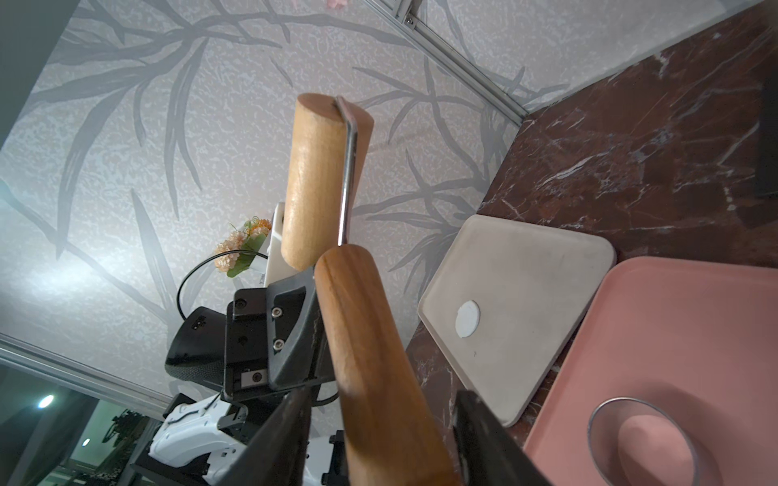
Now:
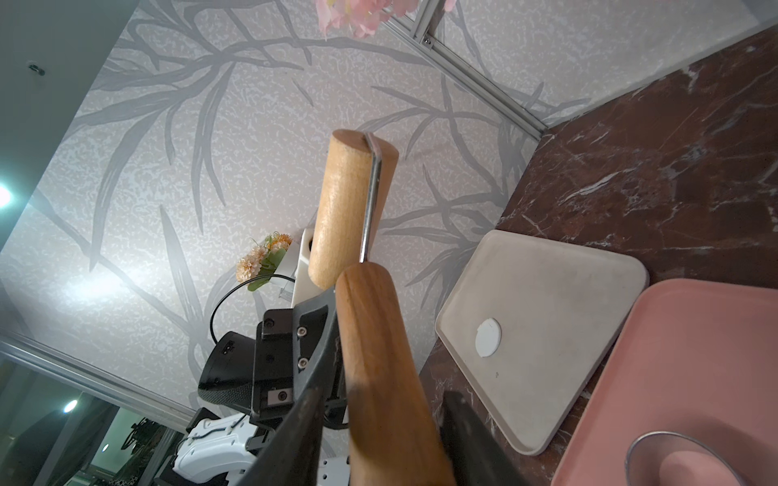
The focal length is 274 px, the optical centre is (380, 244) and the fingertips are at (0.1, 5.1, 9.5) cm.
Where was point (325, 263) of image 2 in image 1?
[298, 243]
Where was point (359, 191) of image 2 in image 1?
[332, 165]
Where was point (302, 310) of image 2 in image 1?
[277, 290]
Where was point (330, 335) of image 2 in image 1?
[308, 317]
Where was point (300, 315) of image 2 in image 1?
[274, 295]
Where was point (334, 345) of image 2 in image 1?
[312, 327]
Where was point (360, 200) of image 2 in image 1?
[333, 175]
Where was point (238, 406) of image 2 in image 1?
[208, 382]
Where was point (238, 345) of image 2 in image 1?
[209, 320]
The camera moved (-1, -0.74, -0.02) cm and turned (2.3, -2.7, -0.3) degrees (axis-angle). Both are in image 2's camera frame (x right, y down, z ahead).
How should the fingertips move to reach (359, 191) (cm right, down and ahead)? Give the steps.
In image 1: (332, 165)
Lens distortion: small
With the camera's turn undone = (332, 165) rotated by (-2.3, 2.7, 0.3) degrees = (346, 177)
Disparity in y = 177 - 191 = -14 px
Pixels from centre = 177 - 244 = -67 px
Depth = (focal length * move down - pixels from centre * move ahead) / disparity = (274 * (-0.74) - (-67) * (-0.02)) / (-14) = (-202.76 - 1.34) / (-14) = -204.1 / (-14) = 14.6 cm
Right of the camera = (x - centre x) * depth / focal length = (359 - 380) * 14.6 / 274 = -1.1 cm
Down from the camera = (y - centre y) * depth / focal length = (191 - 244) * 14.6 / 274 = -2.8 cm
From the fingertips = (right, down, depth) - fingertips = (-1.1, -2.8, 14.6) - (0.1, 5.1, 9.5) = (-1.2, -7.9, 5.1) cm
Between the fingers? no
